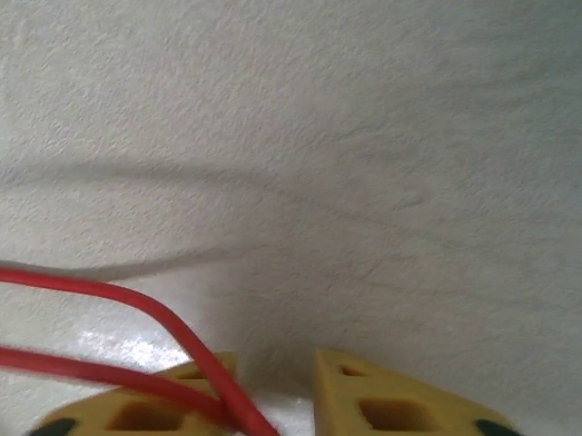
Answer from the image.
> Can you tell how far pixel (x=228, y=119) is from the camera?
About 8.8 cm.
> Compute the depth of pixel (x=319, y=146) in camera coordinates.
About 8.6 cm.
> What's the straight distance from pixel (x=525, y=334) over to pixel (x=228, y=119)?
About 7.3 cm.
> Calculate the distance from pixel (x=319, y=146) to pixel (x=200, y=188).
About 2.6 cm.
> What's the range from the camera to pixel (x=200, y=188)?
About 9.1 cm.
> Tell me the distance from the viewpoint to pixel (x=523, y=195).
About 8.3 cm.
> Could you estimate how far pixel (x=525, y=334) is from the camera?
About 8.8 cm.
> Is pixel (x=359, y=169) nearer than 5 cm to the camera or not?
No.
